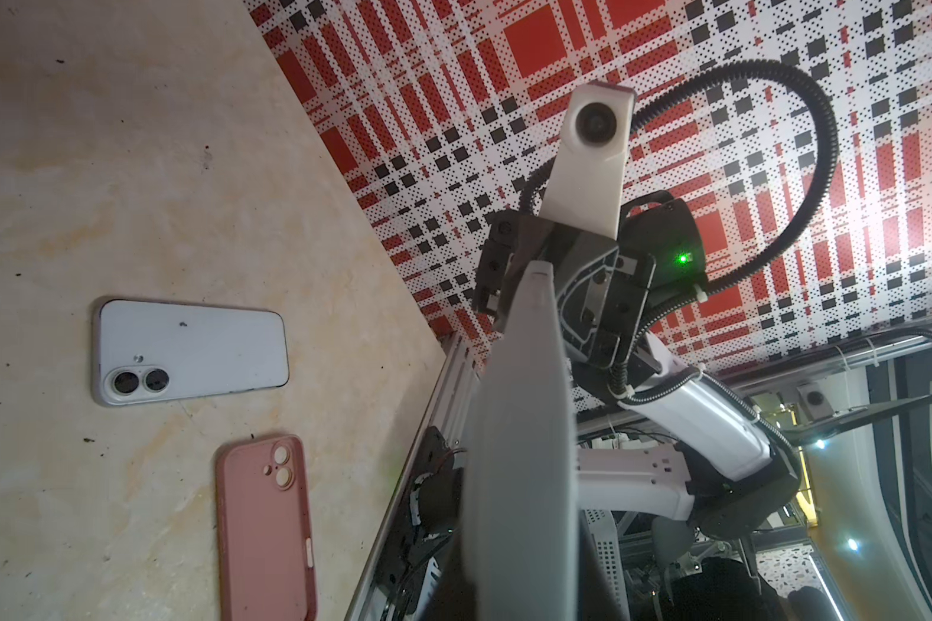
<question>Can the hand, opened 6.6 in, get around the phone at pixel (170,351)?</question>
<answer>Yep.</answer>
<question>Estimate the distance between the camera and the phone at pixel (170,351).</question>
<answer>Approx. 12.0 in.</answer>
